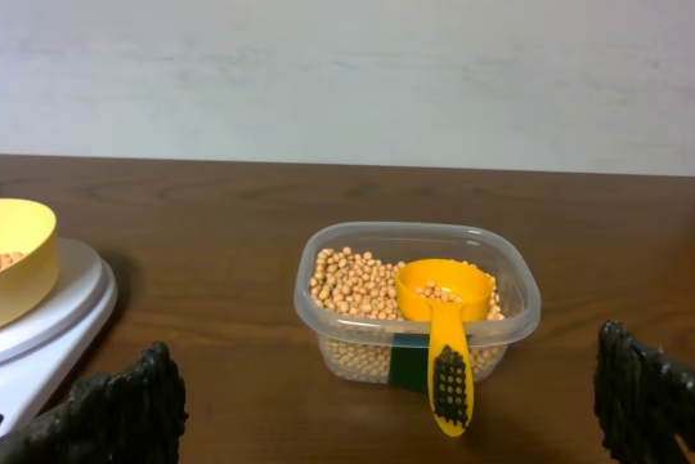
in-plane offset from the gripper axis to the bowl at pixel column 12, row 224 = left by 278 mm, then down by 56 mm
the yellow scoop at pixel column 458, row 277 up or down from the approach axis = down
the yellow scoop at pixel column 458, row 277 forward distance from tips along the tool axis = 200 mm
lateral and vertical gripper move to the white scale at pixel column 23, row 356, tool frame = left by 229 mm, then down by 114 mm
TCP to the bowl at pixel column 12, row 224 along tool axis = 213 mm
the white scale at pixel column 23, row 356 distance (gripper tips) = 290 mm
